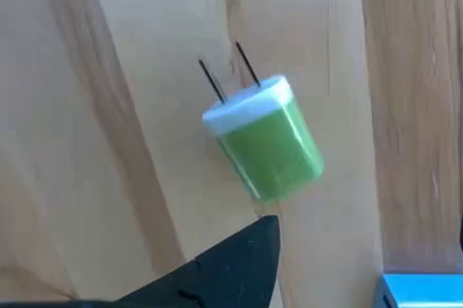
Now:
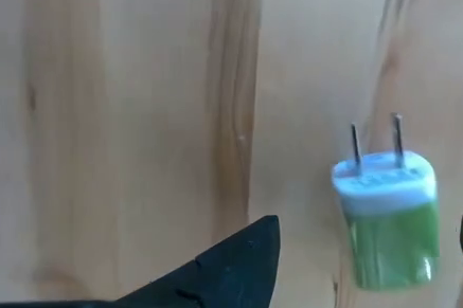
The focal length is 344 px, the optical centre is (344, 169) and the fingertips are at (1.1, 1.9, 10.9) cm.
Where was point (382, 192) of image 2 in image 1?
[238, 109]
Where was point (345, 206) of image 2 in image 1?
[212, 131]
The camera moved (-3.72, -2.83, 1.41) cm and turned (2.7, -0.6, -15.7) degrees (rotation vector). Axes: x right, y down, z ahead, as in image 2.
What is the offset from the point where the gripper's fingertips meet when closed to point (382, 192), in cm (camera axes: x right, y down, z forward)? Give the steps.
Same point in image 1: (238, 109)
Lens distortion: small
With the camera's turn undone = (238, 109) rotated by (-2.7, 0.6, 15.7) degrees = (261, 100)
Shift in x = 261 - 382 = -121 px
Pixels from centre = 261 - 344 = -83 px
Depth = (focal length · move right - pixels from centre · move ahead) / shift = (344 · (-3.72) - (-83) · 1.41) / (-121) = (-1279.68 - (-117.03)) / (-121) = -1162.65 / (-121) = 9.6 cm
Right of the camera = (x - centre x) · depth / focal length = (382 - 344) · 9.6 / 344 = 1.1 cm
Down from the camera = (y - centre y) · depth / focal length = (192 - 169) · 9.6 / 344 = 0.6 cm
Offset = (right, down, depth) - fingertips = (1.1, 0.6, 9.6) - (1.1, 1.9, 10.9) = (0.0, -1.3, -1.3) cm
Between the fingers? maybe
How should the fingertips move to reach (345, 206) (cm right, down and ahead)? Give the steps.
Same point in image 1: (212, 131)
Lens distortion: small
With the camera's turn undone = (212, 131) rotated by (-2.7, 0.6, 15.7) degrees = (230, 114)
Shift in x = 230 - 345 = -115 px
Pixels from centre = 230 - 344 = -114 px
Depth = (focal length · move right - pixels from centre · move ahead) / shift = (344 · (-3.72) - (-114) · 1.41) / (-115) = (-1279.68 - (-160.74)) / (-115) = -1118.94 / (-115) = 9.7 cm
Right of the camera = (x - centre x) · depth / focal length = (345 - 344) · 9.7 / 344 = 0.0 cm
Down from the camera = (y - centre y) · depth / focal length = (206 - 169) · 9.7 / 344 = 1.0 cm
Offset = (right, down, depth) - fingertips = (0.0, 1.0, 9.7) - (1.1, 1.9, 10.9) = (-1.1, -0.9, -1.2) cm
Between the fingers? maybe
